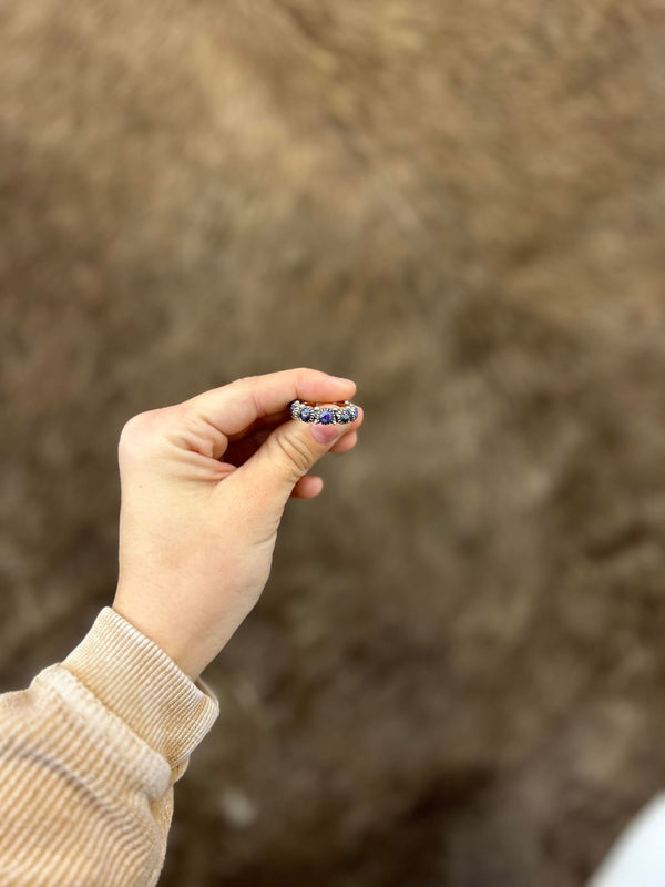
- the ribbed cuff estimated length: 8.5 centimeters
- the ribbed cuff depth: 50.8 centimeters
